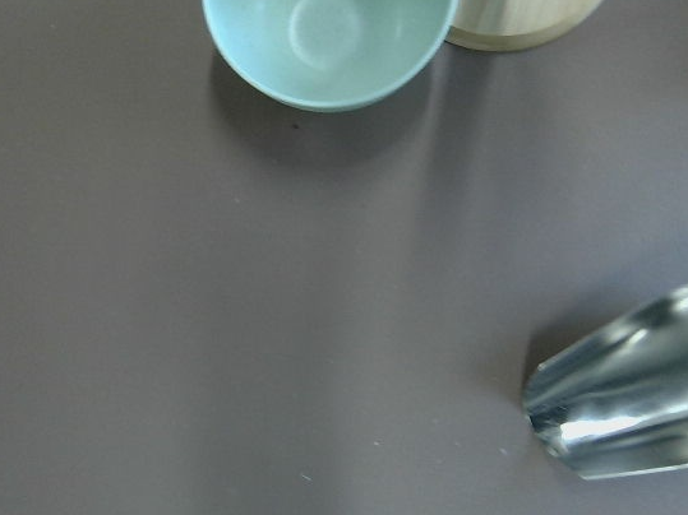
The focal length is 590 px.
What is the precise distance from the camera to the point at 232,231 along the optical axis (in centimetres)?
36.2

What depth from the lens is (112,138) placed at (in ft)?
1.207

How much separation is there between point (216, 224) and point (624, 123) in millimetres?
254

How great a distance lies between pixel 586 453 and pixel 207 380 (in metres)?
0.226

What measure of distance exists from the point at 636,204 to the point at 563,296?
0.070 metres

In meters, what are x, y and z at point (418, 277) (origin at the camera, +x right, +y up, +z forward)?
(0.045, -0.012, 0.356)

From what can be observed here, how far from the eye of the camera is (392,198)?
0.360 m

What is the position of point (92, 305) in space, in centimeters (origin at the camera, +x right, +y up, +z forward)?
(-15.5, -3.0, 36.2)

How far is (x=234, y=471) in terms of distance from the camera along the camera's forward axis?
0.353 meters

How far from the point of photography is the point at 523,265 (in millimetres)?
355

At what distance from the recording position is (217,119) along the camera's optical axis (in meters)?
0.366

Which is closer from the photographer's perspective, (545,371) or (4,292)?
(545,371)

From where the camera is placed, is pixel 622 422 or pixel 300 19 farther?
pixel 300 19

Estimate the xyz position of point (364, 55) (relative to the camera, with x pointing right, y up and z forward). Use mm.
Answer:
(12, 121, 357)

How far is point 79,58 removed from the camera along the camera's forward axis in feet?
1.220

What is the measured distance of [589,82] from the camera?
36.0cm

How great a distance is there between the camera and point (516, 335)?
353 mm

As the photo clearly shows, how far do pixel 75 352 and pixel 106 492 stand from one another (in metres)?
0.088

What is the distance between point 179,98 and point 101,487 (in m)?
0.244

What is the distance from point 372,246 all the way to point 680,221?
183mm

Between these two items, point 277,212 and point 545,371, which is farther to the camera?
point 277,212
